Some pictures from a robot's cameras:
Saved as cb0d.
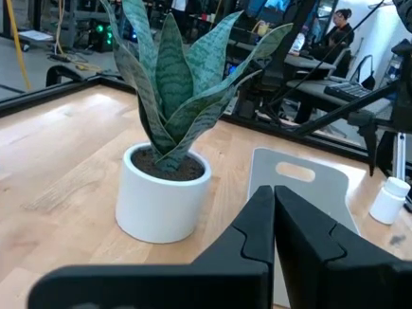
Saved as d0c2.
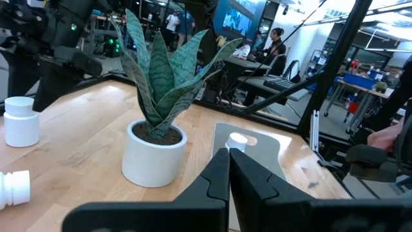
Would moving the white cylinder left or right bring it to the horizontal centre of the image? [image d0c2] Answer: Right.
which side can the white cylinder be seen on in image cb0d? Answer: Right.
